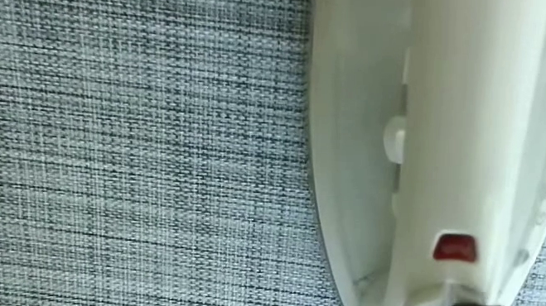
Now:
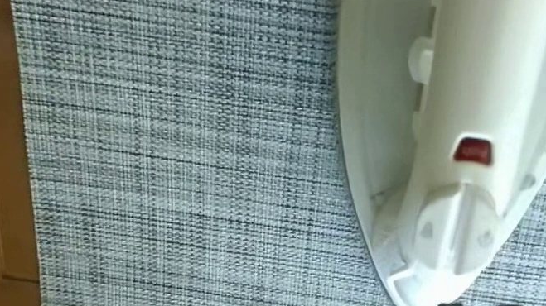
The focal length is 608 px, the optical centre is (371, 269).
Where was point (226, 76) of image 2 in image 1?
[183, 154]
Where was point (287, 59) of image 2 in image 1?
[247, 135]
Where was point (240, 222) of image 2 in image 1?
[201, 304]
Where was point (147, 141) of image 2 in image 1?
[101, 220]
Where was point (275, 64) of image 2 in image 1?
[235, 141]
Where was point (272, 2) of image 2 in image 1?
[230, 79]
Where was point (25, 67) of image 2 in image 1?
out of view
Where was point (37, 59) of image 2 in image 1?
out of view
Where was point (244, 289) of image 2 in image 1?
out of view
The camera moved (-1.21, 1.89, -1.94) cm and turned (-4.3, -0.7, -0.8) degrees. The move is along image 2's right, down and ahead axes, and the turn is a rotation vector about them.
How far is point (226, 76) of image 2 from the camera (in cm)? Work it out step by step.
Match in image 1: (183, 154)
Lens distortion: small
Corrected for the turn = (183, 154) rotated by (4.3, 0.7, 0.8) degrees = (190, 104)
Parallax in x = 190 - 226 = -36 px
Pixels from centre = 190 - 371 = -181 px
Depth = (focal length · move right - pixels from centre · move ahead) / parallax = (608 · (-1.21) - (-181) · (-1.94)) / (-36) = (-735.68 - 351.14) / (-36) = -1086.82 / (-36) = 30.2 cm
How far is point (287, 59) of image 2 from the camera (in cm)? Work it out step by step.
Match in image 1: (247, 135)
Lens distortion: small
Corrected for the turn = (247, 135) rotated by (4.3, 0.7, 0.8) degrees = (255, 85)
Parallax in x = 255 - 287 = -32 px
Pixels from centre = 255 - 371 = -116 px
Depth = (focal length · move right - pixels from centre · move ahead) / parallax = (608 · (-1.21) - (-116) · (-1.94)) / (-32) = (-735.68 - 225.04) / (-32) = -960.72 / (-32) = 30.0 cm
